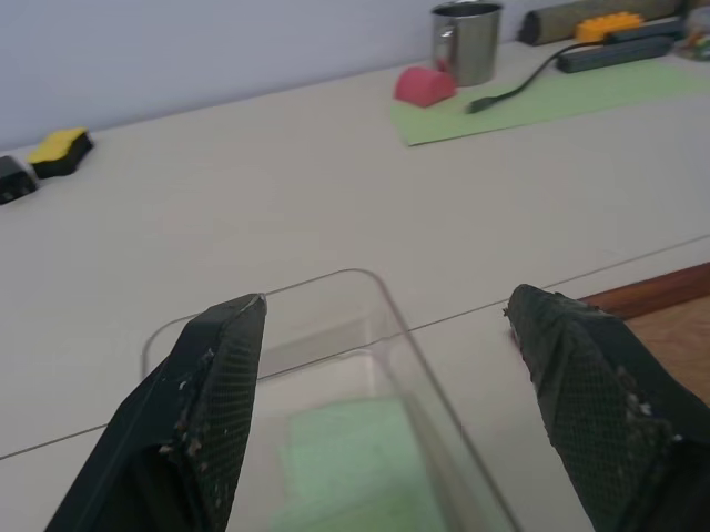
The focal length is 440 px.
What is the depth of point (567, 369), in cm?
7.7
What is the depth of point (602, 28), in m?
0.540
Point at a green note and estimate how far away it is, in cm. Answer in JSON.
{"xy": [417, 124], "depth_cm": 42.8}
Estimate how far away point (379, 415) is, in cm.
18.6
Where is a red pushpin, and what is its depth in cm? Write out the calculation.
Pixel: (423, 88)
Endpoints: (398, 81), (454, 94)
Size in the image = √((454 - 398)² + (94 - 81)²) = 57 px
Physical size ≈ 6.2 cm
Distance from the camera = focal length × physical size / size in the image = 440 × 6.2 / 57 = 47.9 cm
